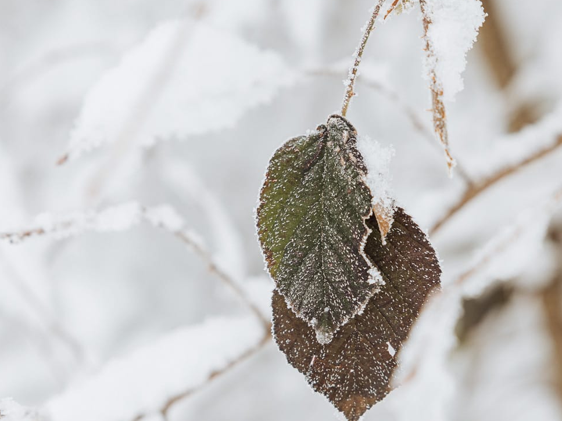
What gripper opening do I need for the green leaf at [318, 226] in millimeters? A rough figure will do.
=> 28 mm.
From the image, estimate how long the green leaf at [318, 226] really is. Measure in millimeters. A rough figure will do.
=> 56 mm.
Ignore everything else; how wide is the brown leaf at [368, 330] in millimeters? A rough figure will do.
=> 36 mm.
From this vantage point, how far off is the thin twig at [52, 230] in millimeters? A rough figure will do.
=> 226 mm.
